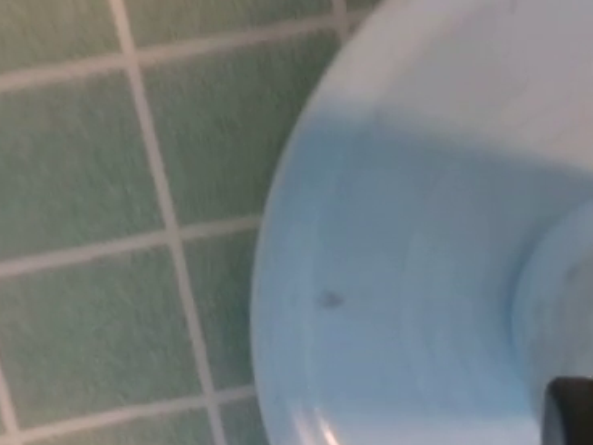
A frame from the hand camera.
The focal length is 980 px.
est. distance the spot at (379, 86) to the plate @ (379, 342) - 6.5 centimetres
the spot at (298, 315) ↔ the spot at (371, 74) distance - 6.0 centimetres
camera range to the plate @ (379, 342) - 24.6 centimetres
3D distance between the spot at (16, 329) and the spot at (207, 268) - 4.9 centimetres
estimated depth of the spot at (207, 268) - 24.5 centimetres
range to the spot at (379, 86) - 22.9 centimetres
the spot at (371, 74) z-depth - 22.7 centimetres
estimated depth of the spot at (7, 316) - 24.7 centimetres
